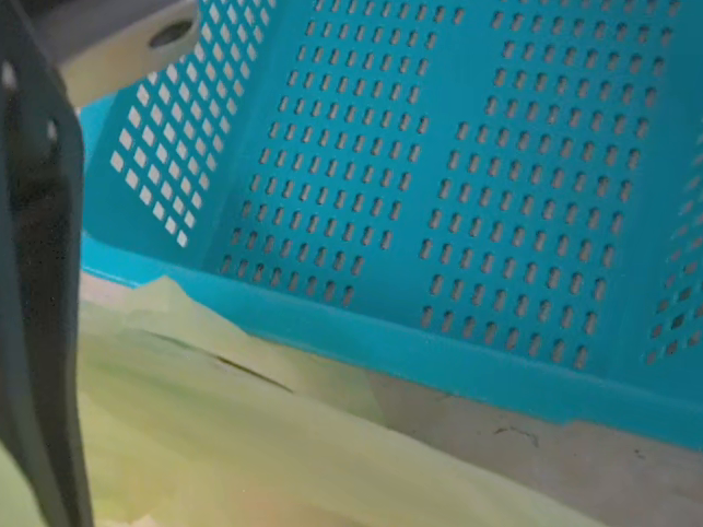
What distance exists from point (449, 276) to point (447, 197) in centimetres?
3.8

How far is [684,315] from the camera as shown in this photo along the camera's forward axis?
329mm

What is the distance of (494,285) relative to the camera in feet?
1.221

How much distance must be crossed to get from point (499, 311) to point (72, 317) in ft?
0.971

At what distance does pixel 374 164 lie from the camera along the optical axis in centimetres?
39.7

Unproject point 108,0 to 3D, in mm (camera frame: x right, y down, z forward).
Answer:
(-33, -34, 100)

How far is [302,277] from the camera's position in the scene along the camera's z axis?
0.379 meters

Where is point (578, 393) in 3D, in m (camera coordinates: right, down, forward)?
(0.062, 0.036, 0.248)

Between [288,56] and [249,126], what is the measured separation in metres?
0.044

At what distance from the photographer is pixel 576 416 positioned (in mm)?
249

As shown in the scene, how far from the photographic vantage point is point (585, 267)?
0.374 m

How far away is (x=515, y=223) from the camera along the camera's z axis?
15.07 inches

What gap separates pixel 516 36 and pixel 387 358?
21.4cm

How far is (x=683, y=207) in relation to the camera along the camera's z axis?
1.201ft

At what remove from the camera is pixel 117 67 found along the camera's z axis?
0.358ft

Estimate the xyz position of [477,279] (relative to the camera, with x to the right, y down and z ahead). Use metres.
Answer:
(0.051, 0.008, 0.374)

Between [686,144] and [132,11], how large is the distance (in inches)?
12.84
